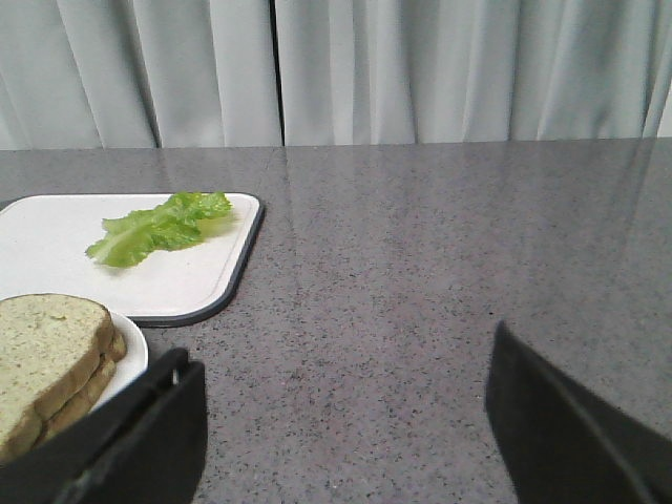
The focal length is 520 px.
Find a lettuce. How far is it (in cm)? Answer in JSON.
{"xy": [166, 226], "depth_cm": 53.1}
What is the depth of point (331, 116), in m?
0.780
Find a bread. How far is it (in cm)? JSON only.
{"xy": [57, 336], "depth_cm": 35.3}
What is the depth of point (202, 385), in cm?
11.5
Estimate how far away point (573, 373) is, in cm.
36.3
